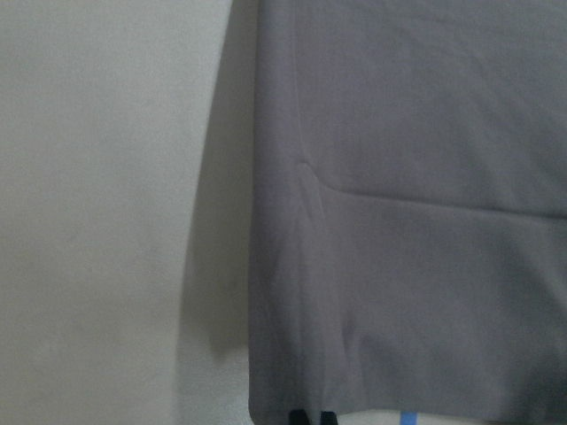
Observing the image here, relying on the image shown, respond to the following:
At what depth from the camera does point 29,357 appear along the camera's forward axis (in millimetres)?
165

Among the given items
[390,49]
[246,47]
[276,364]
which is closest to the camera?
[276,364]

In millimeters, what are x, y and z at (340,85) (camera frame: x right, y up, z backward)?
(32, 73, -233)

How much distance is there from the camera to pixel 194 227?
0.194 metres

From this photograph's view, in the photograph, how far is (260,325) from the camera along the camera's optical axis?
16.6 cm

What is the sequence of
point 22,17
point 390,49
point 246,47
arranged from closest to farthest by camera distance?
1. point 22,17
2. point 246,47
3. point 390,49

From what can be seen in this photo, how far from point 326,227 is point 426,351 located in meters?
0.087

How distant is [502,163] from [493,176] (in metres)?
0.013

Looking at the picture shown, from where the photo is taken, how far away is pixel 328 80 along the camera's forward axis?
0.231 m

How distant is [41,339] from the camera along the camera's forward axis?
0.547 ft

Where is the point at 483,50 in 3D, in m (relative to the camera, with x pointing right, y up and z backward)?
(0.134, 0.111, -0.276)

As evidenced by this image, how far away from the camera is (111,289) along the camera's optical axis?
0.179 metres

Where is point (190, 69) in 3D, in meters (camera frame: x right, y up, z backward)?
(-0.047, 0.072, -0.205)

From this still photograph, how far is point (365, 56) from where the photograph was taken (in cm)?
24.2

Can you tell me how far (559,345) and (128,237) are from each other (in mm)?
265

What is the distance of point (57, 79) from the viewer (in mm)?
183

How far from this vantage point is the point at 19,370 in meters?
0.163

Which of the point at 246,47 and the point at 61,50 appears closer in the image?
the point at 61,50

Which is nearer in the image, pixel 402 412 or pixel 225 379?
pixel 225 379

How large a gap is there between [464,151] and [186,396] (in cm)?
21.1

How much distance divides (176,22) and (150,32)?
0.015 meters

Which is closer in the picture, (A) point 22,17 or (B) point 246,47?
(A) point 22,17

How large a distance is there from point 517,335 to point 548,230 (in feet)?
0.246
